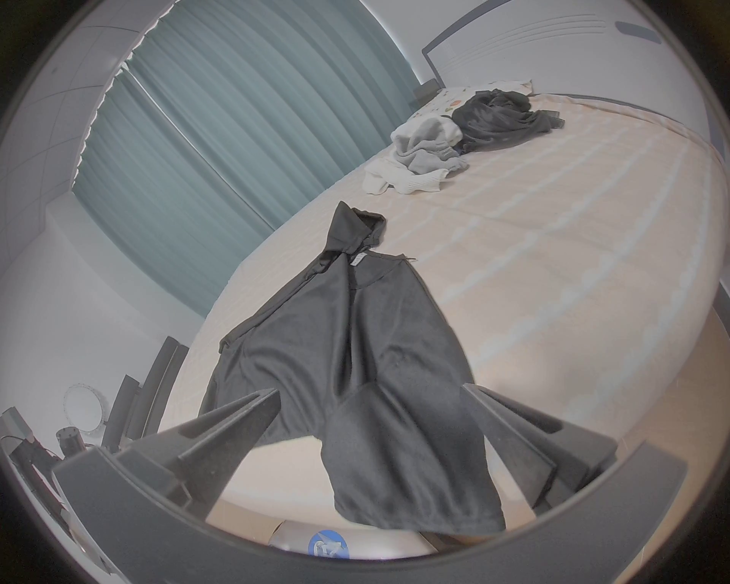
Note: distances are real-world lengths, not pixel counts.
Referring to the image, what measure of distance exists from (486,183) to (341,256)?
288mm

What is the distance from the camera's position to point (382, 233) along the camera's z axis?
358 millimetres

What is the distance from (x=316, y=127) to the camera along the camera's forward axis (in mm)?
1176

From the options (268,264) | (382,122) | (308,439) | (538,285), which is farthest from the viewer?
(382,122)

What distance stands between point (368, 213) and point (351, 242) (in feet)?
0.253

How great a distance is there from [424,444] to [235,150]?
1.909m

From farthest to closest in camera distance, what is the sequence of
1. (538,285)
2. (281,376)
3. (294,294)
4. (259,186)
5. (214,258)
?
(214,258) > (259,186) > (294,294) > (281,376) > (538,285)

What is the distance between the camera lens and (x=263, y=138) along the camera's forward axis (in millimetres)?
1149

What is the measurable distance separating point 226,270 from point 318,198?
4.618 ft

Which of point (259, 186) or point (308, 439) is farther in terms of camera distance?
point (259, 186)

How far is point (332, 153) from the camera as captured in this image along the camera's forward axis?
1.319 m

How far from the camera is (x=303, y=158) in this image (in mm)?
1308

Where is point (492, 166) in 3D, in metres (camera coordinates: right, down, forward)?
(0.249, -0.243, 0.299)

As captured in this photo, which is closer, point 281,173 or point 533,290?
point 533,290

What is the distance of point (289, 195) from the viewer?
1.475 m

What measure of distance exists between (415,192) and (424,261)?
0.234 metres

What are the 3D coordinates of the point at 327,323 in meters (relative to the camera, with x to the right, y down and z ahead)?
(-0.054, 0.045, 0.282)

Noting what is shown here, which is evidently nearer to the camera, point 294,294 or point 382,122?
point 294,294

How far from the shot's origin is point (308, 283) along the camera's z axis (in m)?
0.399

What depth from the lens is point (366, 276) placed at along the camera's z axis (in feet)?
0.985

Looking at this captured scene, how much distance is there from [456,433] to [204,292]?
104.17 inches

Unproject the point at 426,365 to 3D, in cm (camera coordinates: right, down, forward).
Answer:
(5.4, 6.4, 16.2)

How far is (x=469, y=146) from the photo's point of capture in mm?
370
